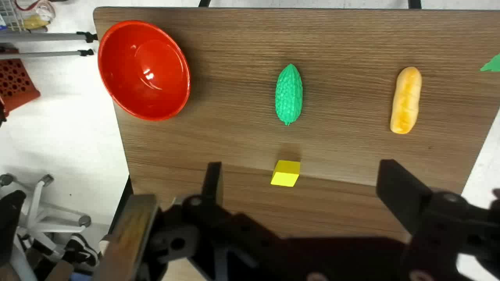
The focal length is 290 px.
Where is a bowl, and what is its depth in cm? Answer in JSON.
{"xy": [143, 72], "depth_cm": 50.1}
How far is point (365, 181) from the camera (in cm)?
51.0
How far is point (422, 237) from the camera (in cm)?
8.6
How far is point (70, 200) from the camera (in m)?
1.793
